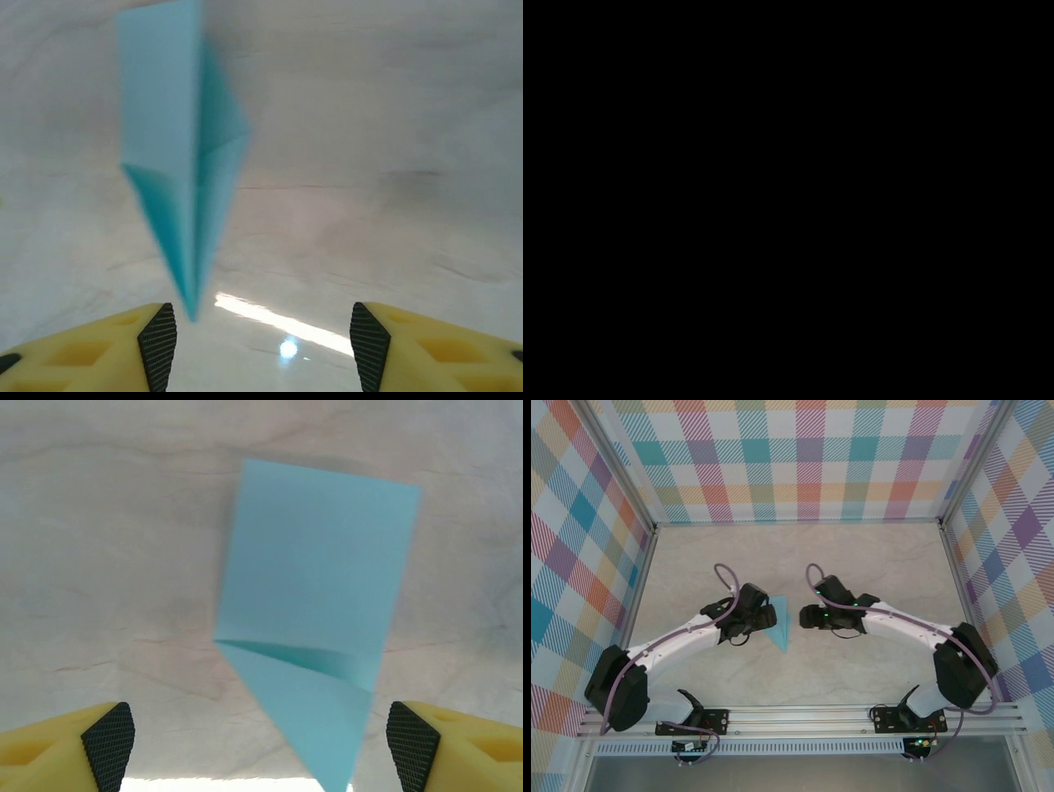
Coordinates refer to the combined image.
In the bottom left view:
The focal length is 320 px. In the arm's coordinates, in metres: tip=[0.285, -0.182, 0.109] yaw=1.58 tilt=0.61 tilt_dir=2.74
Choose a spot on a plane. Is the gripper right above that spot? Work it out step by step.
Plane: at (313, 580)
Where the gripper would land: (214, 675)
Error right in the image ≈ 0.060 m
Error up in the image ≈ 0.054 m
Image right, in the arm's axes = (cos(yaw), sin(yaw)) = (cos(1.58), sin(1.58)) = (-0.009, 1.000)
Image up, in the arm's axes = (-sin(yaw), cos(yaw)) = (-1.000, -0.009)
Move = error right × image right + error up × image up = 0.060 × (-0.009, 1.000) + 0.054 × (-1.000, -0.009) = (-0.055, 0.060) m
Target = tip + move = (0.285, -0.182) + (-0.055, 0.060) = (0.230, -0.122) m
Distance to move = √((-0.055)² + 0.060²) = 0.081 m
Lined up (within 0.02 m)? 0.081 ≥ 0.02, so no
